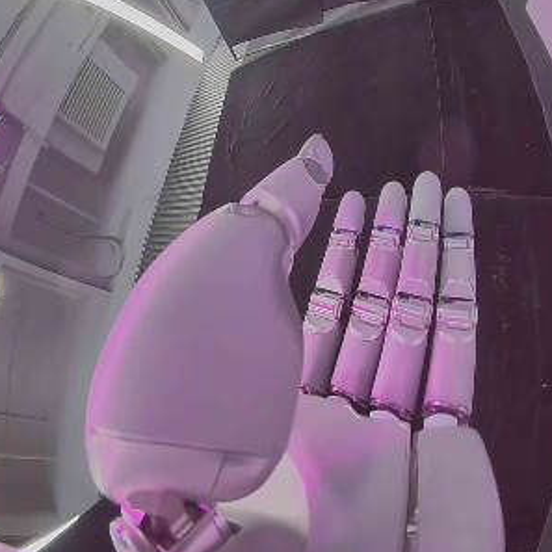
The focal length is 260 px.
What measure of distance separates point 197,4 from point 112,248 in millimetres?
2228

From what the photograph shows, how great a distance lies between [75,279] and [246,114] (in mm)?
1377

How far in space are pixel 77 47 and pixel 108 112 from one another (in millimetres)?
507

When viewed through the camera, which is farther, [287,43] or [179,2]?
[179,2]

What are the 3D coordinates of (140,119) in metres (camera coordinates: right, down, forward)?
(-1.124, -1.007, 1.726)

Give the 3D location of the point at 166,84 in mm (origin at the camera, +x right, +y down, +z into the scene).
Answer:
(-969, -1322, 1815)

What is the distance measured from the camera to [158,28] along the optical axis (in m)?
1.220

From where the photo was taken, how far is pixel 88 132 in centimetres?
140.5

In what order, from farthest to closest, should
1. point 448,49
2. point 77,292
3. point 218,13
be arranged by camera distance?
point 77,292 → point 218,13 → point 448,49

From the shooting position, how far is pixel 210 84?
1434 millimetres

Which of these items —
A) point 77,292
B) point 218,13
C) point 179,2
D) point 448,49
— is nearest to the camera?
point 448,49

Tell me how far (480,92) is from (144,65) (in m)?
2.360

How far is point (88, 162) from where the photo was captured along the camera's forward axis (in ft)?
4.789

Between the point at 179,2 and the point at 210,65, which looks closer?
the point at 210,65

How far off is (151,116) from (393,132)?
1874 millimetres

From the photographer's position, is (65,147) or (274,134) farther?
(65,147)

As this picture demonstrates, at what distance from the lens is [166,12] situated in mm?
1834

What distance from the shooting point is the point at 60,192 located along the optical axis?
4.409 ft

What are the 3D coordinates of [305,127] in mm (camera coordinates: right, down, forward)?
(118, -469, 917)

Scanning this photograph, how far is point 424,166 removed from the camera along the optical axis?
25.87 inches

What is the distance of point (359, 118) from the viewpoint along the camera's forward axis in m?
0.801

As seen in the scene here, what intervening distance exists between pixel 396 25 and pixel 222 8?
92.5 cm

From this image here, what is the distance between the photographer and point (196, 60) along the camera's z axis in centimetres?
157.1
